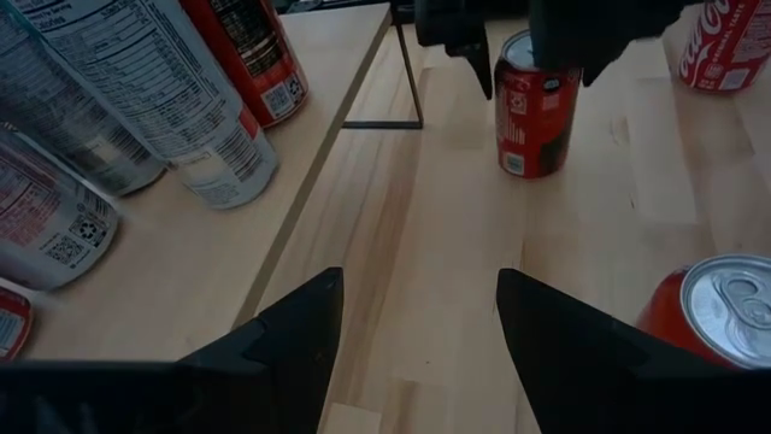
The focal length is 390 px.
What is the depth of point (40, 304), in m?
0.227
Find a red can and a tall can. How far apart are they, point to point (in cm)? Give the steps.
Red can: at (727, 52), depth ≈ 34.3 cm
Tall can: at (127, 42), depth ≈ 15.6 cm
Gap across the image ≈ 41.3 cm
Depth gap = 34.3 − 15.6 = 18.7 cm
Total distance = √(gap across the image² + depth gap²) = √(41.3² + 18.7²) = 45.3 cm
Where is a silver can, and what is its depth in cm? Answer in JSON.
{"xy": [57, 218], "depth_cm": 20.3}
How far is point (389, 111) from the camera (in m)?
0.489
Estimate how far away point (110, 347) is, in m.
0.199
